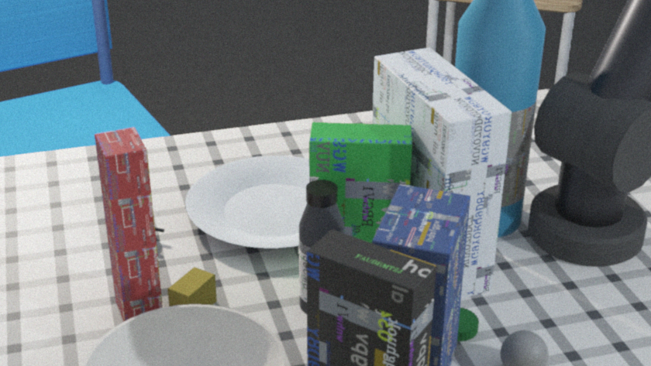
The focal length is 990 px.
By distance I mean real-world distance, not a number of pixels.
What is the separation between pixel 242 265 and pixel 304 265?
11.9 centimetres

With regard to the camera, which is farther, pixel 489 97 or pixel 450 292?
pixel 489 97

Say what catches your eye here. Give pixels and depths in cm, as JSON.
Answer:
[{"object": "block", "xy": [194, 289], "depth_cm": 95.6}, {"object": "plate", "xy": [252, 201], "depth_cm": 115.2}, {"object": "box", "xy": [129, 220], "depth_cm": 90.0}, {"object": "ball", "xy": [524, 354], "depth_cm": 87.6}]

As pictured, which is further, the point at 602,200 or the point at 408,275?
the point at 602,200

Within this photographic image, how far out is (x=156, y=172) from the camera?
1.22 meters

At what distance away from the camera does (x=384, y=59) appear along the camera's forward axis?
100.6cm

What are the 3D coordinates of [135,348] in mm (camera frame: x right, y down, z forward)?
(-171, 149, 893)

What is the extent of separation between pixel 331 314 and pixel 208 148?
0.52m

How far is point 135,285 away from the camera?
3.072ft

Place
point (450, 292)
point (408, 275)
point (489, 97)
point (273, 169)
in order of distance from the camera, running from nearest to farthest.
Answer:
point (408, 275) < point (450, 292) < point (489, 97) < point (273, 169)

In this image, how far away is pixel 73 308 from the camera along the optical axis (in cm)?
98.4

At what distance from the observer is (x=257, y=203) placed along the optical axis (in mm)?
1149

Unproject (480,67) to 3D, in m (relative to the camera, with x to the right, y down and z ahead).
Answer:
(0.156, -0.116, 0.999)

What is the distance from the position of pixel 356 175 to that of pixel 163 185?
12.99 inches

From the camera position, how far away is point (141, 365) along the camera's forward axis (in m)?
0.89

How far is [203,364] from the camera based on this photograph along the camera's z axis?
0.90 metres

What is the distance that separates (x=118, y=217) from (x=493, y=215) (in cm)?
35.5

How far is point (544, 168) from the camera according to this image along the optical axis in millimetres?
1231
